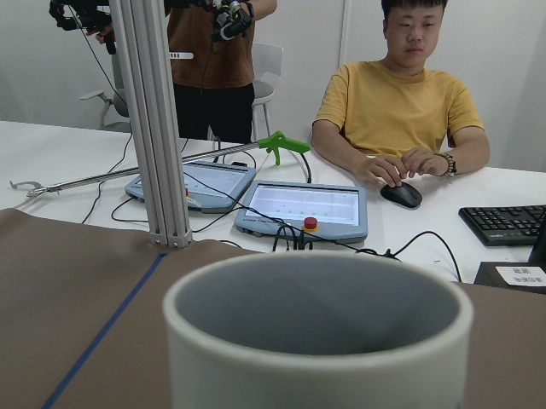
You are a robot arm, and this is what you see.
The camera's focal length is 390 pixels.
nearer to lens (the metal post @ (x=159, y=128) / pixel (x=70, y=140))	the metal post @ (x=159, y=128)
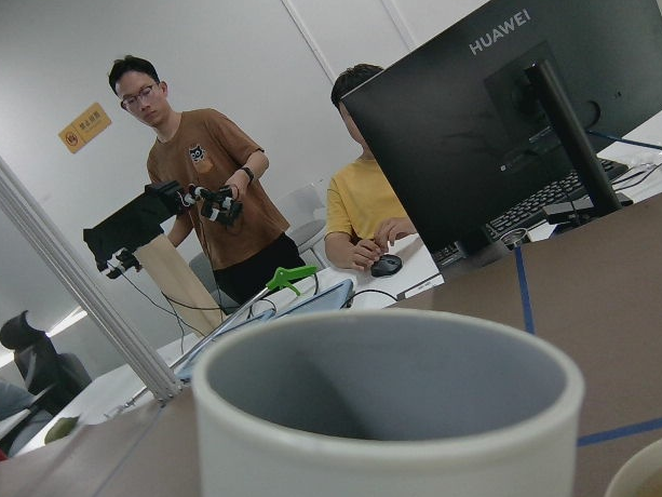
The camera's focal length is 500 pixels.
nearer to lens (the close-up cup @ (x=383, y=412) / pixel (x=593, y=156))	the close-up cup @ (x=383, y=412)
